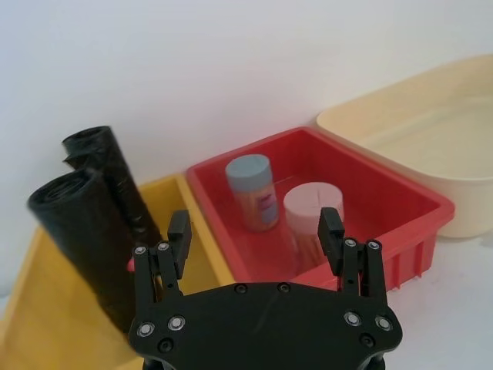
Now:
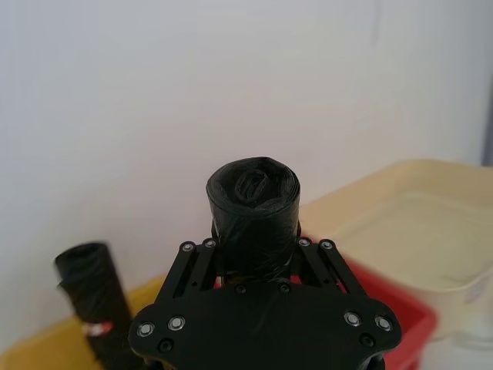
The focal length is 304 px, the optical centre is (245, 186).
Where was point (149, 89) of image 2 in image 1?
out of view
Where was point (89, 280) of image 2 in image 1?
[92, 156]
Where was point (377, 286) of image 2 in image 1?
[392, 178]
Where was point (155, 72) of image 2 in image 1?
out of view
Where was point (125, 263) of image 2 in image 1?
[138, 154]
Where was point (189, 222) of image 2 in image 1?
[200, 117]
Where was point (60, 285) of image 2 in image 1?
[66, 160]
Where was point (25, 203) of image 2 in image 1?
[35, 87]
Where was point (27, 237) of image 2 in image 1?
[42, 121]
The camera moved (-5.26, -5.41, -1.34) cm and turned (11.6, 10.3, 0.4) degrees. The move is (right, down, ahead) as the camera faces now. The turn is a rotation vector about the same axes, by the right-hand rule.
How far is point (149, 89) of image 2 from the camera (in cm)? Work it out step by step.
In image 1: out of view, so can't triangulate
Depth ≈ 31.5 cm
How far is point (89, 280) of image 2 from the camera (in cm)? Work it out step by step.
In image 1: (92, 156)
Lens distortion: small
Corrected for the turn = (92, 156) rotated by (-11.6, -10.3, -0.4) degrees = (16, 219)
Shift in x = 16 - 89 = -73 px
Pixels from centre = 16 - 245 = -229 px
Depth = (focal length * move right - pixels from centre * move ahead) / shift = (304 * (-5.26) - (-229) * (-1.34)) / (-73) = (-1599.04 - 306.86) / (-73) = -1905.9 / (-73) = 26.1 cm
